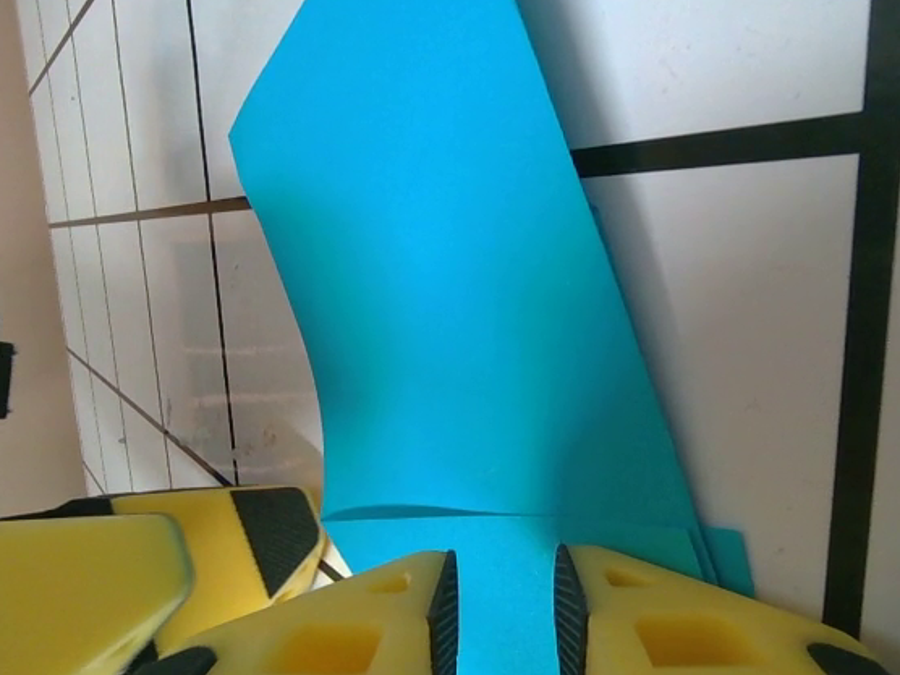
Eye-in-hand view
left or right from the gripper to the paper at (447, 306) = left
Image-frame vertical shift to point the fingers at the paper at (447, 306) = up
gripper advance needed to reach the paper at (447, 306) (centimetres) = 3.5
